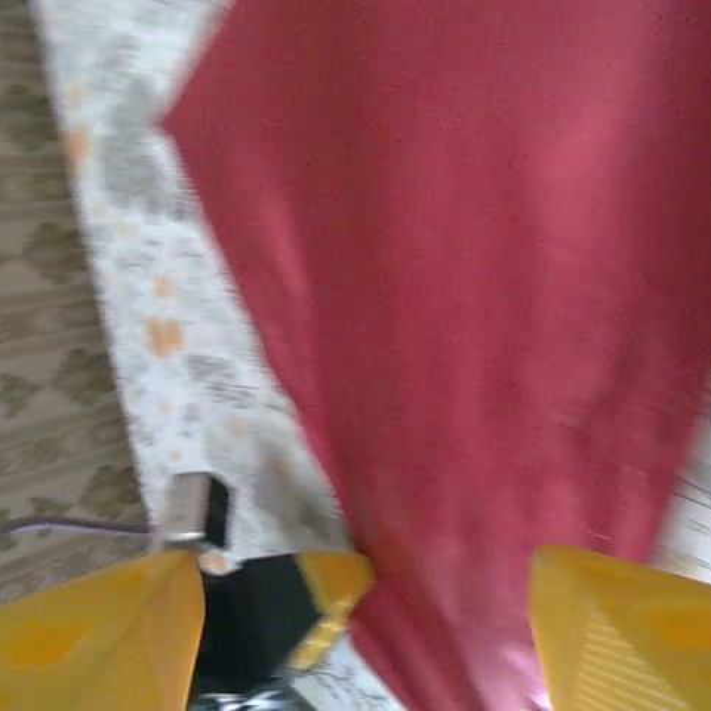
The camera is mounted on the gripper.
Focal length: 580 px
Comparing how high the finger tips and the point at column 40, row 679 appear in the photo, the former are higher.
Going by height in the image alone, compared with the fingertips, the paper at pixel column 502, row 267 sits higher.
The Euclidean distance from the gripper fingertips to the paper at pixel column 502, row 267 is 13.4 cm.
